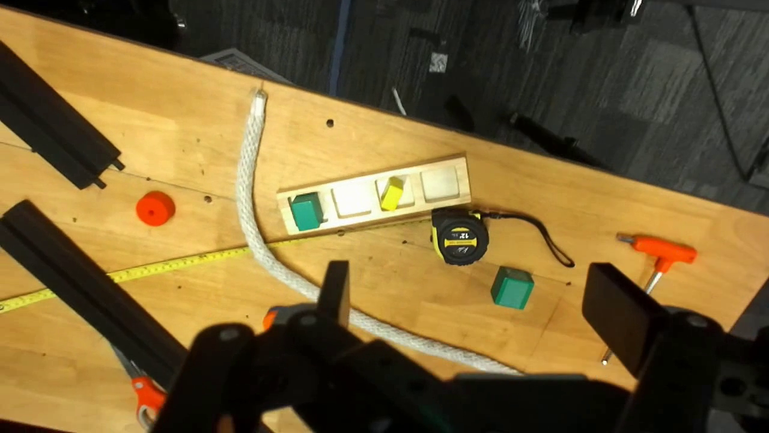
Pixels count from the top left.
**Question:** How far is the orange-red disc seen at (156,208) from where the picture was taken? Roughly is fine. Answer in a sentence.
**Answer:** From the viewpoint of this photo, the orange-red disc seen at (156,208) is 0.50 m away.

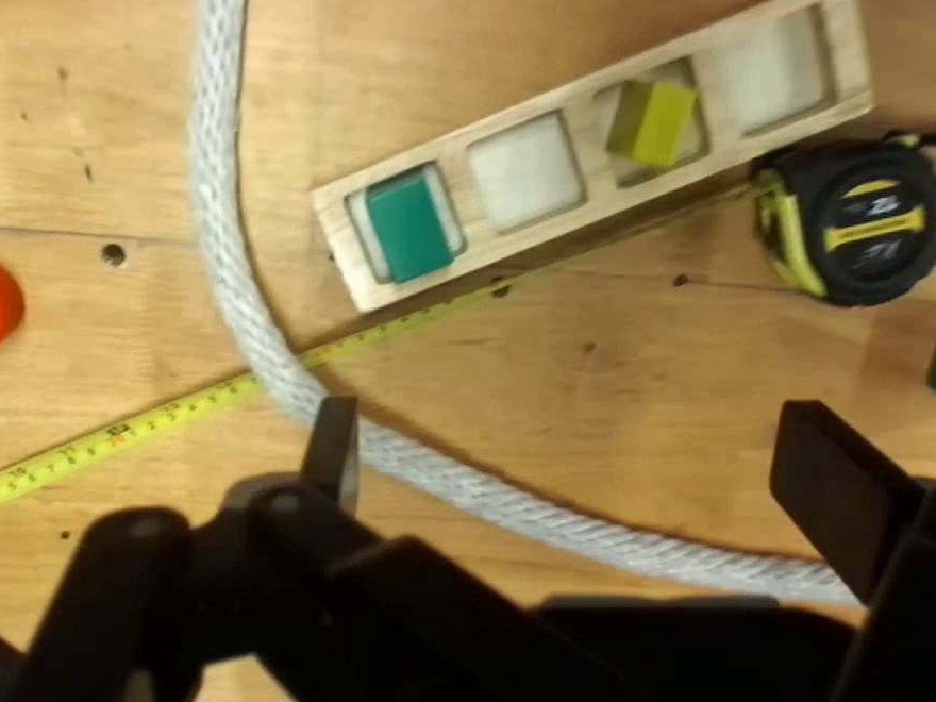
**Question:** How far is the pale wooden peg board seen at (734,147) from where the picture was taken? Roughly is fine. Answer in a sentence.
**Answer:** From the viewpoint of this photo, the pale wooden peg board seen at (734,147) is 0.30 m away.

